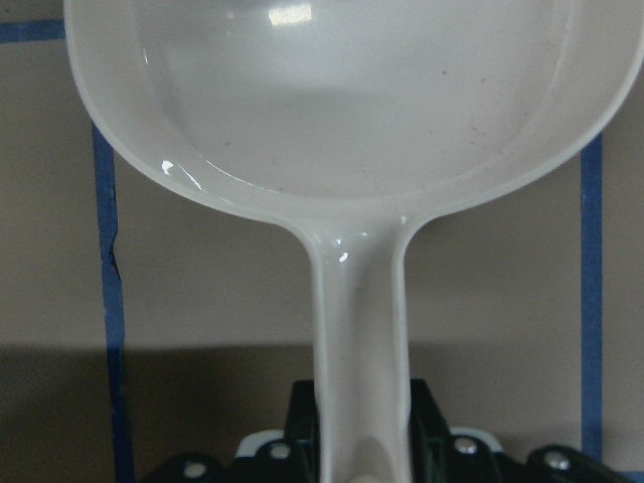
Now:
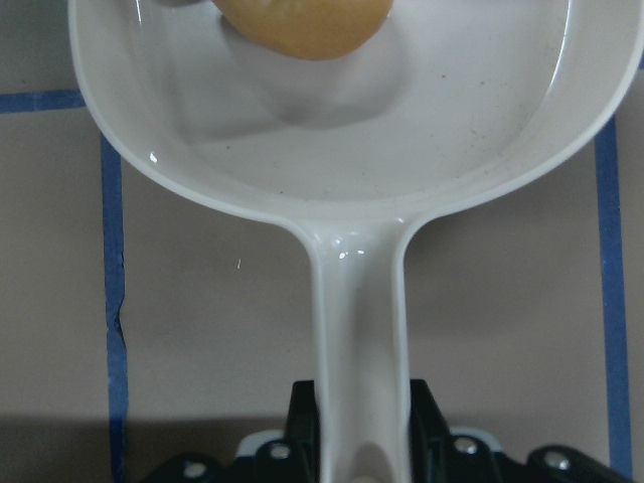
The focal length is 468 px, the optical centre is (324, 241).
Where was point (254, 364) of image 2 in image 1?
[246, 296]
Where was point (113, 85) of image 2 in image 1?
[98, 10]
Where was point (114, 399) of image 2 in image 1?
[111, 329]
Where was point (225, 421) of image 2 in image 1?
[219, 349]
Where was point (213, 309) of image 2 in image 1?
[206, 242]
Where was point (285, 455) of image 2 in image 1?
on the gripper
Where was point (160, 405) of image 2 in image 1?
[156, 334]
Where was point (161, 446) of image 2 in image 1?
[158, 373]
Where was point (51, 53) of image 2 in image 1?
out of view
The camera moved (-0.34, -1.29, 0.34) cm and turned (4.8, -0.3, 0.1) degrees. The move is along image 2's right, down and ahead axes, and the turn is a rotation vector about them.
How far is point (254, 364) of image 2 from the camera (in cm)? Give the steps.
In image 1: (246, 296)
Lens distortion: small
With the camera's turn undone = (246, 296) rotated by (-4.8, 0.3, -0.1) degrees = (248, 336)
Shift in y = 336 - 364 = -28 px
Pixels from centre = 336 - 241 = 95 px
Depth = (focal length * move down - pixels from centre * move ahead) / shift = (468 * (-1.29) - 95 * 0.34) / (-28) = (-603.72 - 32.3) / (-28) = -636.02 / (-28) = 22.7 cm
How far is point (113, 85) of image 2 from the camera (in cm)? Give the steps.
In image 1: (98, 10)
Lens distortion: small
With the camera's turn undone = (98, 10) rotated by (-4.8, 0.3, -0.1) degrees = (109, 58)
Shift in y = 58 - 85 = -27 px
Pixels from centre = 58 - 241 = -183 px
Depth = (focal length * move down - pixels from centre * move ahead) / shift = (468 * (-1.29) - (-183) * 0.34) / (-27) = (-603.72 - (-62.22)) / (-27) = -541.5 / (-27) = 20.1 cm
